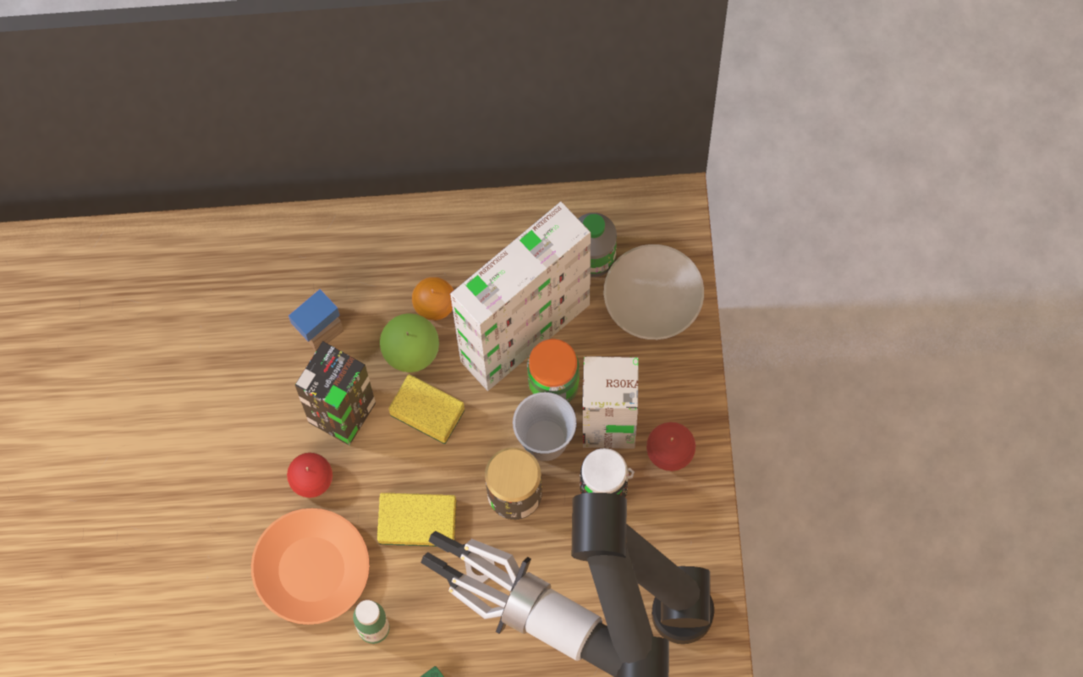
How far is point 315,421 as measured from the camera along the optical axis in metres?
3.537

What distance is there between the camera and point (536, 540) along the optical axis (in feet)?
11.536

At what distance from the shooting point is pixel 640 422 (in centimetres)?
356.3

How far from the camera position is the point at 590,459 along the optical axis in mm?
3438

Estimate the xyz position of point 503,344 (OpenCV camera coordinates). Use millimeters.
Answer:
(-50, 7, 3448)

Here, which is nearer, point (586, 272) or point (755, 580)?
point (586, 272)

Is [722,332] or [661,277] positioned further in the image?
[722,332]

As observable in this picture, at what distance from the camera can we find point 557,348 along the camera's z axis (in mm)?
3484

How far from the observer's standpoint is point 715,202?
14.852 ft

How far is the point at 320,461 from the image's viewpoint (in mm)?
3501

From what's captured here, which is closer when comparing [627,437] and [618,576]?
[618,576]

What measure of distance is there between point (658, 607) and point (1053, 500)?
115.1cm

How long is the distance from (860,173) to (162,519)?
156.1 centimetres

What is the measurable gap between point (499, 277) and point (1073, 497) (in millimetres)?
1451

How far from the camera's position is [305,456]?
3.503 metres

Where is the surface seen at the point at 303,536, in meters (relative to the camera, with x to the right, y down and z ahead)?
(-0.321, 0.267, 3.517)

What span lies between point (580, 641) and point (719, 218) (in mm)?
1596
